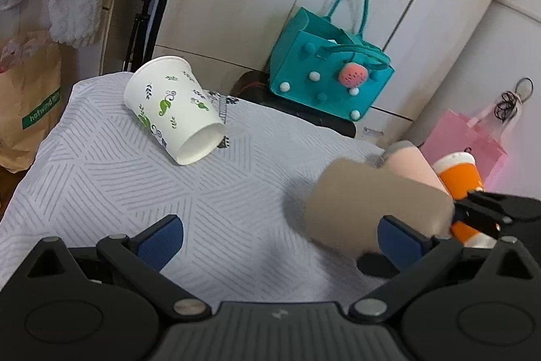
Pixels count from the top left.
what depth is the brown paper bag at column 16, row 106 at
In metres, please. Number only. 0.587
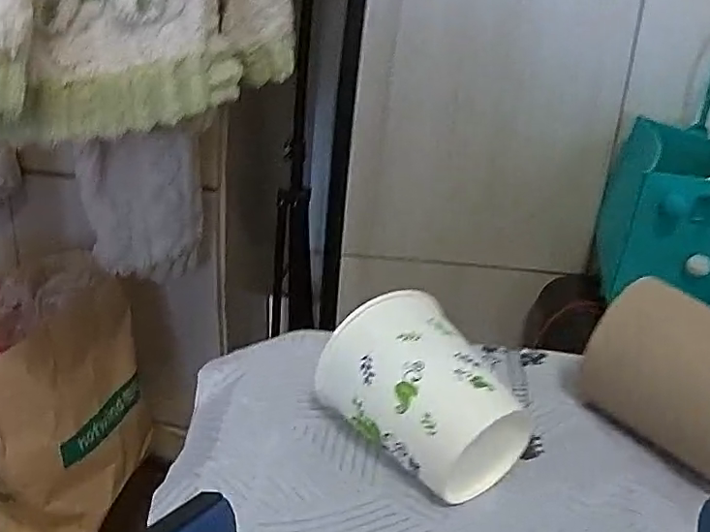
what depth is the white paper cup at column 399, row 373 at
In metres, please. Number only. 0.301
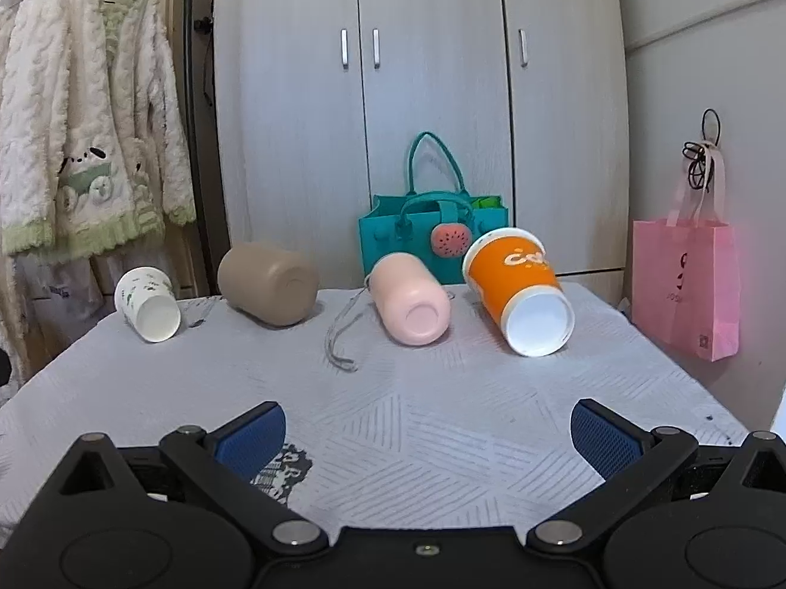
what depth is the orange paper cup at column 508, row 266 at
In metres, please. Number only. 0.388
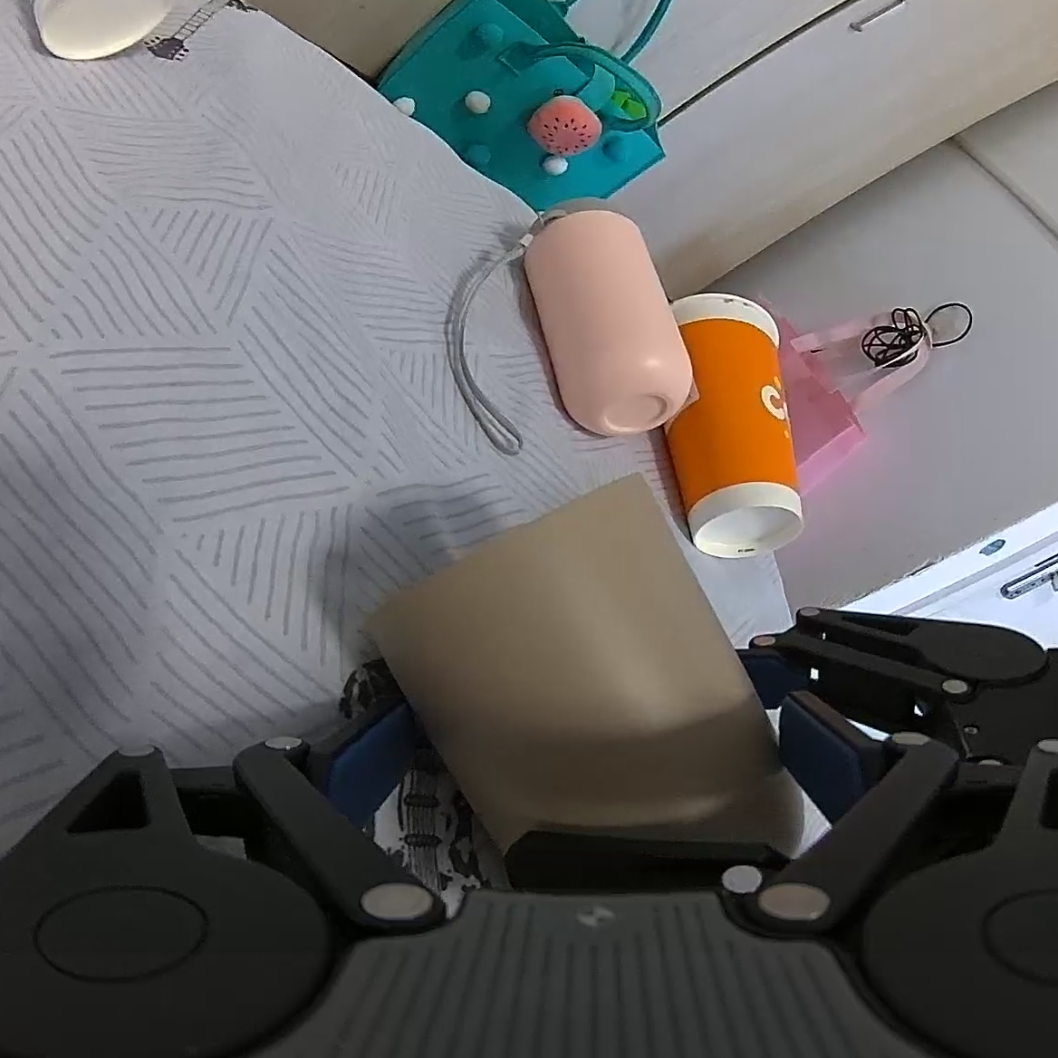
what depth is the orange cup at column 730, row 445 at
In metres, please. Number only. 0.336
